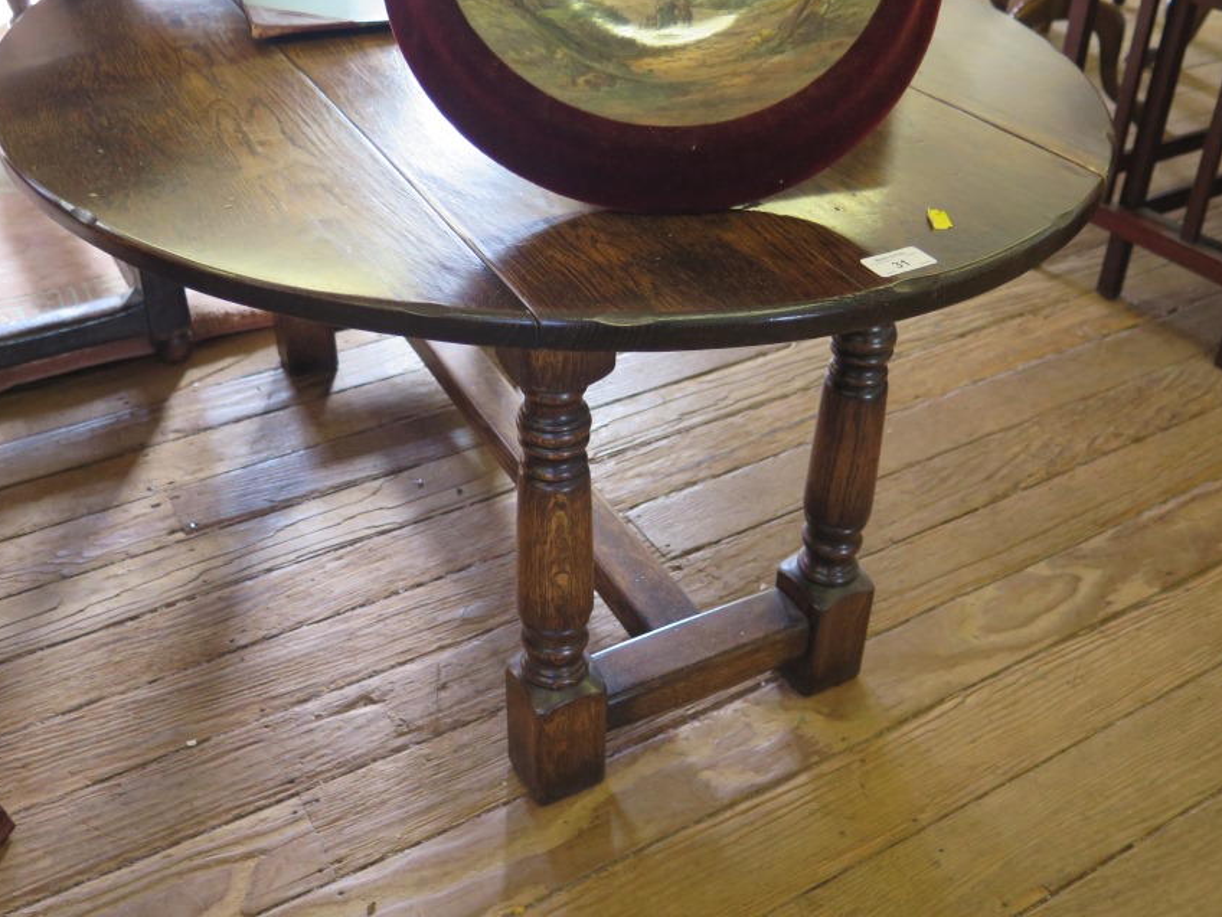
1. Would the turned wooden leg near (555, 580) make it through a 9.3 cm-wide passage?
yes
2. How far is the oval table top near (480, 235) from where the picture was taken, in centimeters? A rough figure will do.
138 cm
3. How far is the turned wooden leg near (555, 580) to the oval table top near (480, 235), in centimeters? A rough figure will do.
32 cm
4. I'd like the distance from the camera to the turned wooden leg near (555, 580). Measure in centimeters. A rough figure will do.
156 cm
